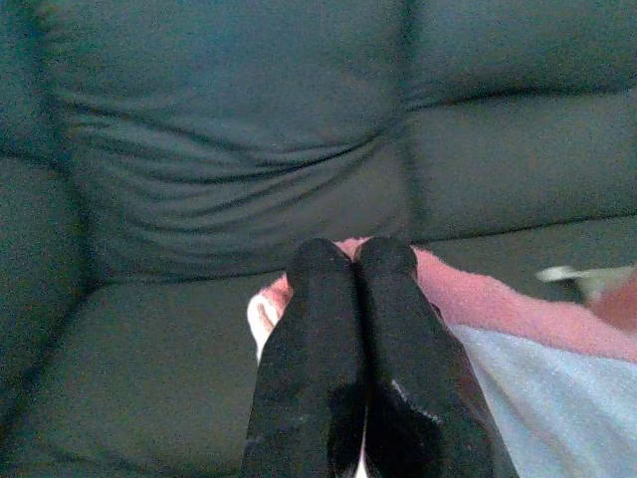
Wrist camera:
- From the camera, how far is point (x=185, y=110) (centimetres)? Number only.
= 51.4
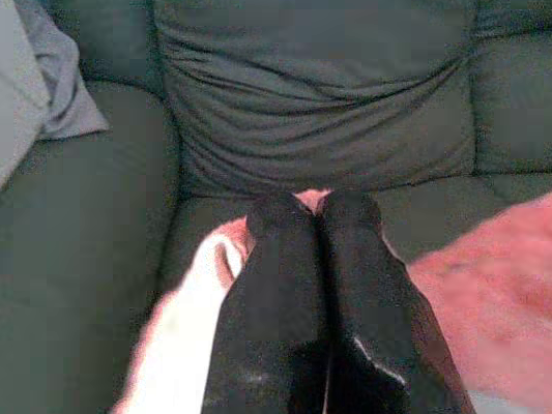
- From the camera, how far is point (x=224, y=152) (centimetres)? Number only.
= 64.1
